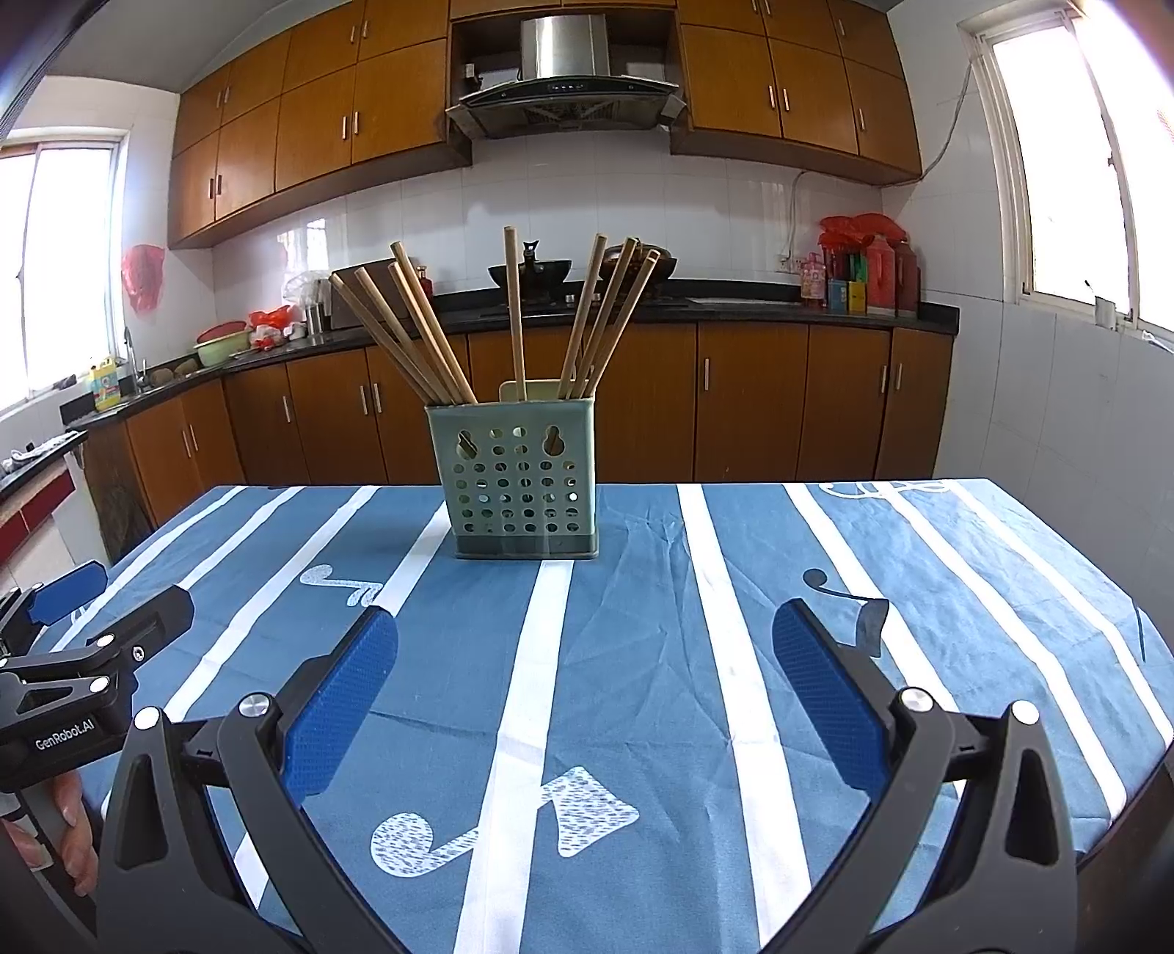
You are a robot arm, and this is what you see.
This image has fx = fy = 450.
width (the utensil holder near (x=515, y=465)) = 0.131 meters
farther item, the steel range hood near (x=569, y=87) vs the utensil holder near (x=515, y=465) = the steel range hood
